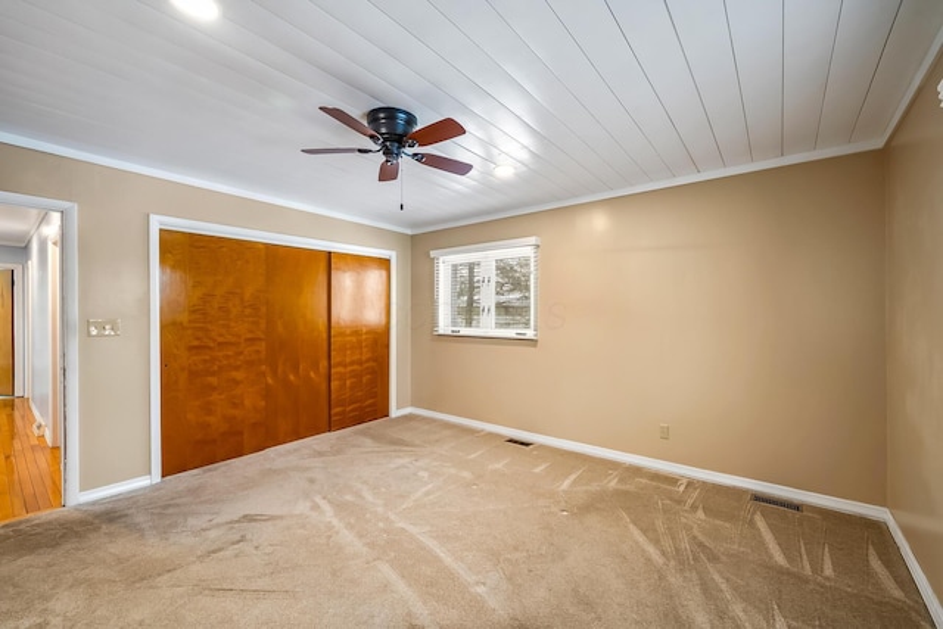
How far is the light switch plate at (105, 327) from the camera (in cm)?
294.3
